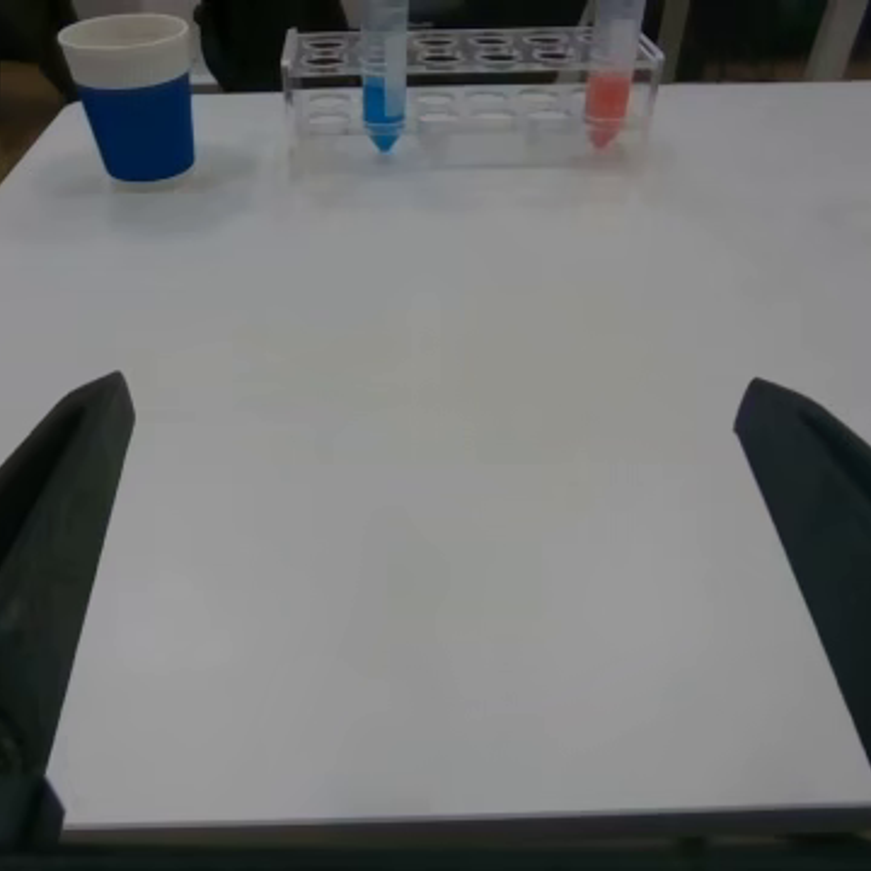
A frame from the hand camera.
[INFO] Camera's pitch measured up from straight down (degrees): 48 deg
